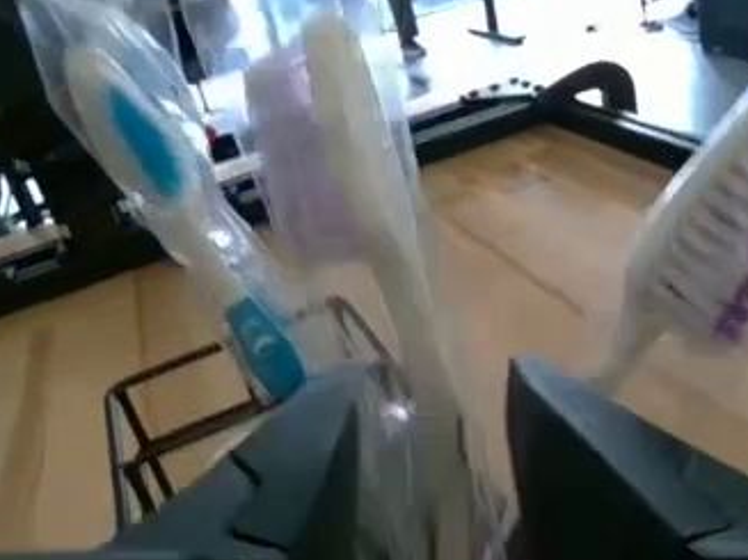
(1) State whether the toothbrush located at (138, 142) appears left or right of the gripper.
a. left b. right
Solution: a
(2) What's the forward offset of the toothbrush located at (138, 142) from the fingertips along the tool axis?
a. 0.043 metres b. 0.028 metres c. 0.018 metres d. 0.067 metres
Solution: b
